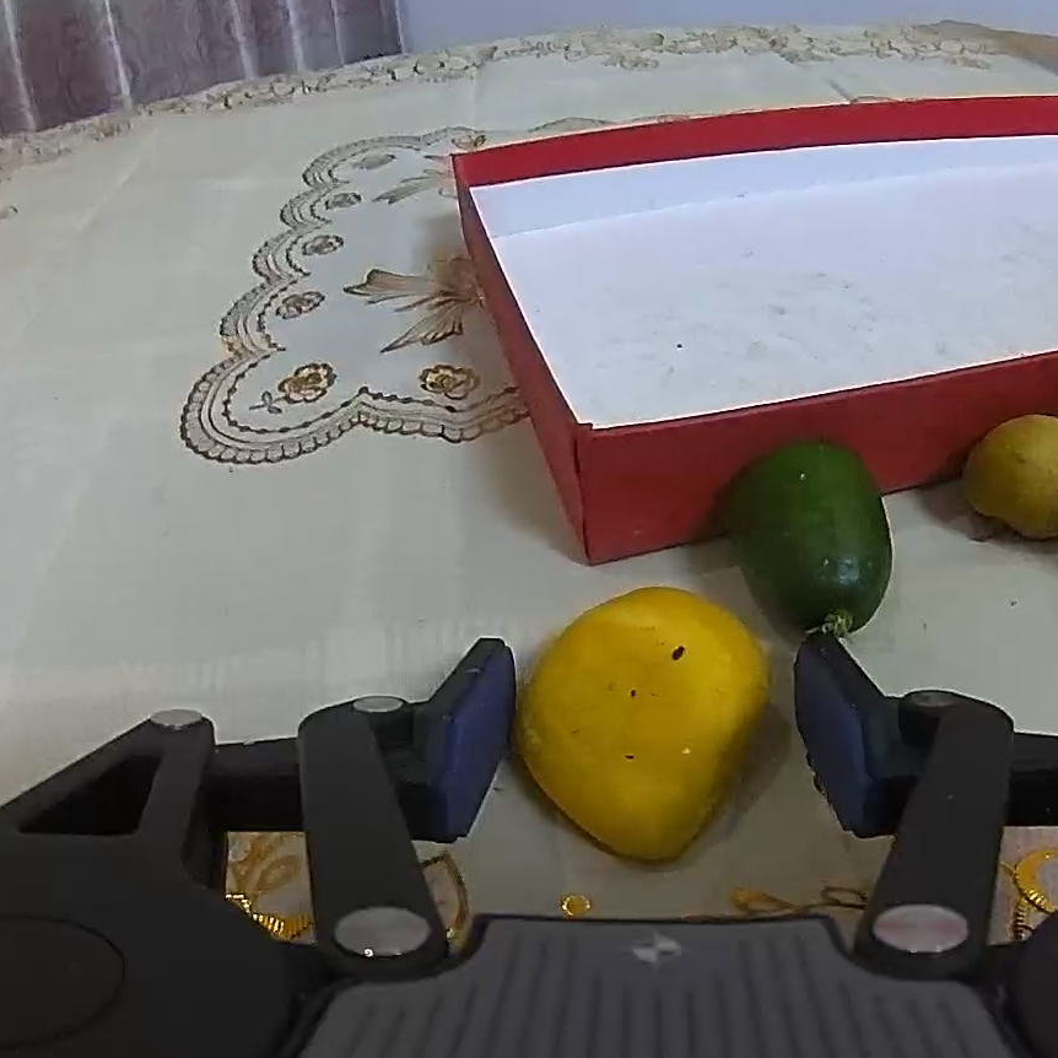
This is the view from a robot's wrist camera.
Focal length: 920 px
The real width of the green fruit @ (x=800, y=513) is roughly 1 inch.
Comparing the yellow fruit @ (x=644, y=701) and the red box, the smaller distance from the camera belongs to the yellow fruit.
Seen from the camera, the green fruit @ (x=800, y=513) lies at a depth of 7 inches.
